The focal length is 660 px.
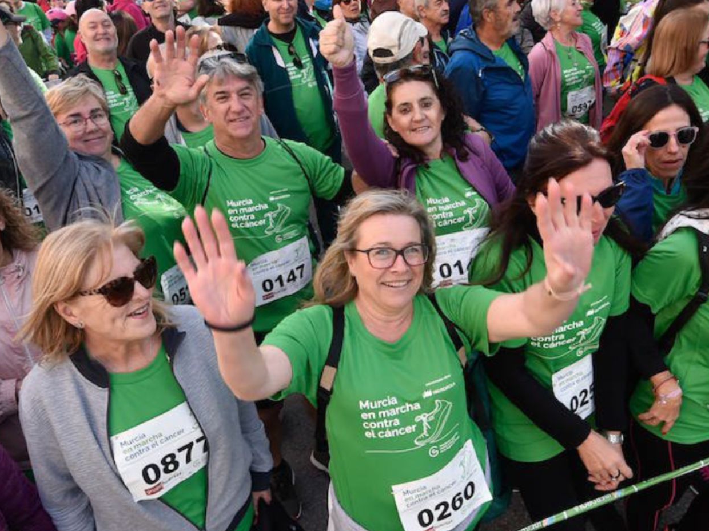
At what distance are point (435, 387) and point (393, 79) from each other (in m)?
1.64

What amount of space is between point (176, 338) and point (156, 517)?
59cm

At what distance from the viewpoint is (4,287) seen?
8.30ft

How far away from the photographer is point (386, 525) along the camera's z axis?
215 cm

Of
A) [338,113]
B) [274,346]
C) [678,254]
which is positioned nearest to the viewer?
[274,346]

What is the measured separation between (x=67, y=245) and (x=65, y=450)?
64 centimetres

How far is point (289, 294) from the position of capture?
3251 millimetres

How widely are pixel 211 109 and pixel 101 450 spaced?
1.61 meters

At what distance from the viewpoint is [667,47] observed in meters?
3.92

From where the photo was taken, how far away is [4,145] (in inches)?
158

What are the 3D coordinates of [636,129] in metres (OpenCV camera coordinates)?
(1.32, -0.63, 3.06)

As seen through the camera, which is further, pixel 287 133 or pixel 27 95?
pixel 287 133

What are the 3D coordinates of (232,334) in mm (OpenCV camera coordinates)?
(-284, 162, 1568)

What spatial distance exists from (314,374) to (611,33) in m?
8.36

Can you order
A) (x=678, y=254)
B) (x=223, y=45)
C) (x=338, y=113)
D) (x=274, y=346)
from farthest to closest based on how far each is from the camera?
1. (x=223, y=45)
2. (x=338, y=113)
3. (x=678, y=254)
4. (x=274, y=346)

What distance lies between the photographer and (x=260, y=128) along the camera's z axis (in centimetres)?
340

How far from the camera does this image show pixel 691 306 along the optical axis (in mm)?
2400

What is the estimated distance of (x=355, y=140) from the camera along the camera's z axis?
2845 millimetres

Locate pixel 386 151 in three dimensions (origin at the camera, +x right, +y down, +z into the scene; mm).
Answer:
(148, -519, 3018)

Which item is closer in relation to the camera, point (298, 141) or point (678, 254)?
point (678, 254)

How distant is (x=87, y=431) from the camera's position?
207 centimetres

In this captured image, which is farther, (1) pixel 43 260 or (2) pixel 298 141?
(2) pixel 298 141

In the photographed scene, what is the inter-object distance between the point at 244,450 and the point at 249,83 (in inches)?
64.9
